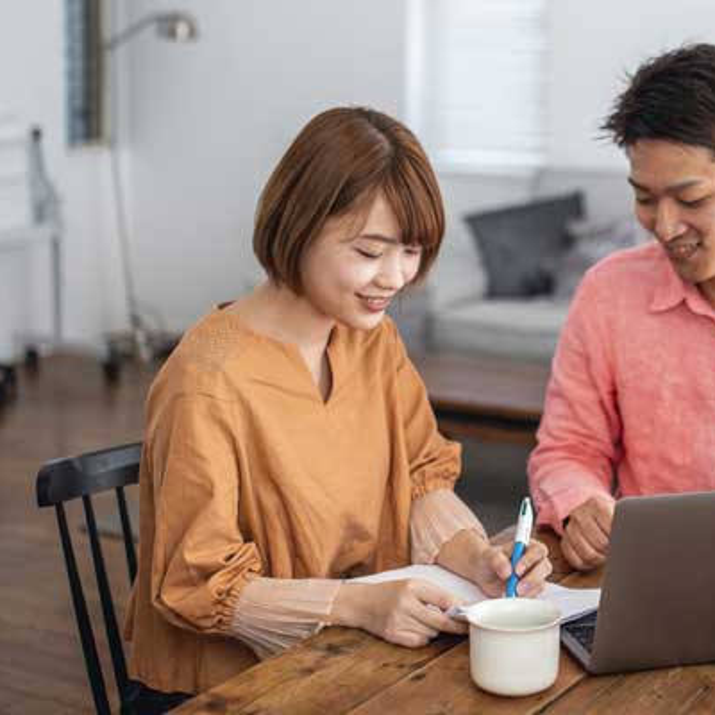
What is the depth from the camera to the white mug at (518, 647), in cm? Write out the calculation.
Opposite edges: (512, 598), (512, 697)
True span across the view: about 8.2 cm
Span in the image = 697 - 598 = 99 px
Focal length: about 1930 px
Distance = focal length * true span / span in the image = 1930 * 8.2 / 99 = 159.9 cm
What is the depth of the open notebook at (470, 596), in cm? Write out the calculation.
Opposite edges: (353, 579), (593, 612)
True span across the view: about 23.4 cm
Span in the image = sqrt((593 - 353)^2 + (612 - 579)^2) = 242 px
Distance = focal length * true span / span in the image = 1930 * 23.4 / 242 = 186.6 cm
